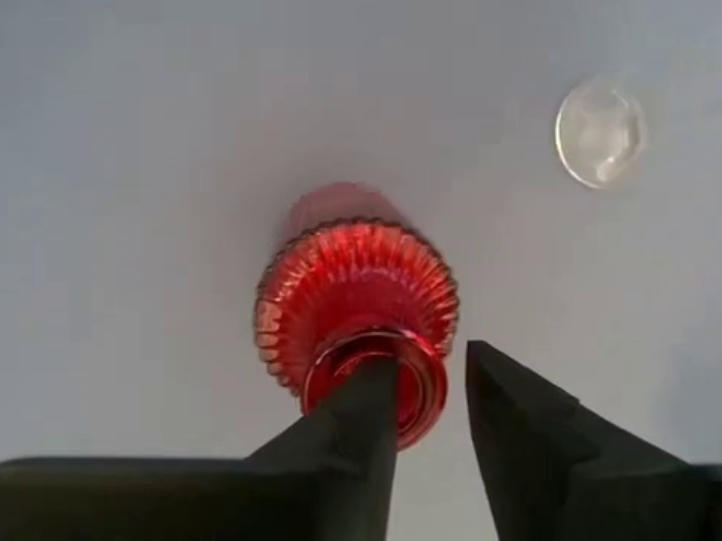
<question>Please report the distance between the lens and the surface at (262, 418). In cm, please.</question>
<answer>23.3 centimeters</answer>
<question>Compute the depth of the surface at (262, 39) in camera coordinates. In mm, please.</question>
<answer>217 millimeters</answer>
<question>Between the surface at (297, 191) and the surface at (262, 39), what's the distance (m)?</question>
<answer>0.068 meters</answer>
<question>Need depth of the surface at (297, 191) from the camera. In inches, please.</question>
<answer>8.9 inches</answer>
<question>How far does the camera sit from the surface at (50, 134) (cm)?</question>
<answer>20.4 centimeters</answer>
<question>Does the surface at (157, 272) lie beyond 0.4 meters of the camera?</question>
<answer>nope</answer>
